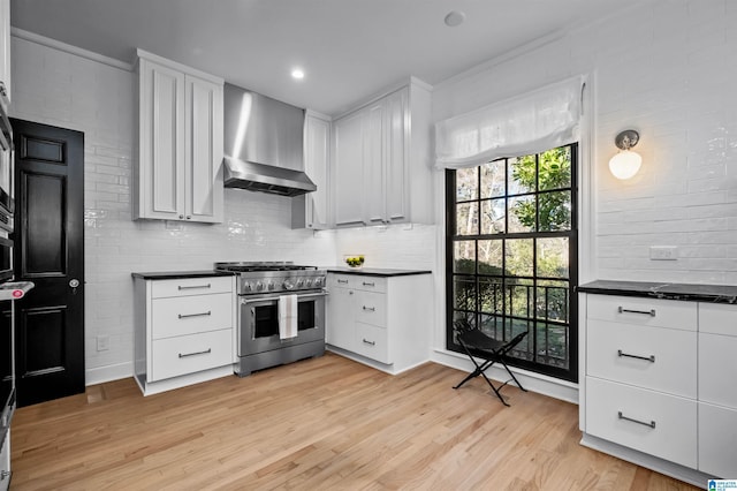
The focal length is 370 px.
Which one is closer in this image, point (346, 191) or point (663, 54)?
point (663, 54)

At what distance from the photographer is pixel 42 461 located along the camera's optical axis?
198cm

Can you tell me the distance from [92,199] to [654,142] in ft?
13.9

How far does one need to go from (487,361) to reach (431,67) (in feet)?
8.51

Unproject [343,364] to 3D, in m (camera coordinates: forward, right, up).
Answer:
(3.60, -0.24, -1.15)

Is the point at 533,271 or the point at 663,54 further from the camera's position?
the point at 533,271

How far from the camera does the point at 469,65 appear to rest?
3324mm

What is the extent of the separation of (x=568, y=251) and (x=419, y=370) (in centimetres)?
164

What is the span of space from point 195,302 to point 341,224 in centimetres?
184

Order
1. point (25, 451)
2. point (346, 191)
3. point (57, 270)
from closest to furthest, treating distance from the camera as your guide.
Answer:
point (25, 451) < point (57, 270) < point (346, 191)

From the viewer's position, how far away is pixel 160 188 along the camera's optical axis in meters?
3.21

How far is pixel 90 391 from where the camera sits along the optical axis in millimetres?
2961

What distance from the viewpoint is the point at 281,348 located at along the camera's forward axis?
3539 millimetres

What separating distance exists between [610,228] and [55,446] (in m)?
3.72

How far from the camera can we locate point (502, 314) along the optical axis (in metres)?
3.23

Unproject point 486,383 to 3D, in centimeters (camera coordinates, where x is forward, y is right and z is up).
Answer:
(313, 99, -115)

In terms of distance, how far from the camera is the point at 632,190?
2496 mm

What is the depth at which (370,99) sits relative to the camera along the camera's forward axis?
4012mm

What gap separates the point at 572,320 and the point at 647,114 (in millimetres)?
1504

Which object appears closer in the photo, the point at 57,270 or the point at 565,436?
the point at 565,436

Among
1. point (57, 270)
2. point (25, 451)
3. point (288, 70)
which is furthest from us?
point (288, 70)

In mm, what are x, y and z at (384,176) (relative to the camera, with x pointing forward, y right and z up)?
(3820, 159, 702)

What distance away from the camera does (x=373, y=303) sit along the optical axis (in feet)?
11.4
